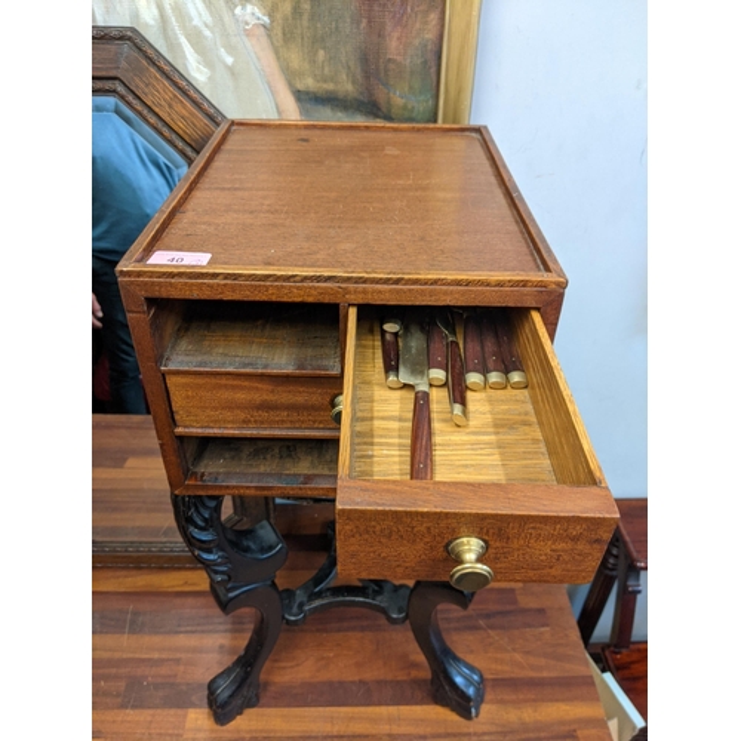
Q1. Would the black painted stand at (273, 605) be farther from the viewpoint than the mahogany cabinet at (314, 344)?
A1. yes

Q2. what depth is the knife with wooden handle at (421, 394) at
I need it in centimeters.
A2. 67.9 cm

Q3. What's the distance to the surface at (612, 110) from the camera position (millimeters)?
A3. 1063 mm

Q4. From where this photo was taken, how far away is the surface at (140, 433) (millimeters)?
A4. 1222 mm

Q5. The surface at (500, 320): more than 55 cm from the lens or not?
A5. yes

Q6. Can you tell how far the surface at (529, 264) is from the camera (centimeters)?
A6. 68.2 cm

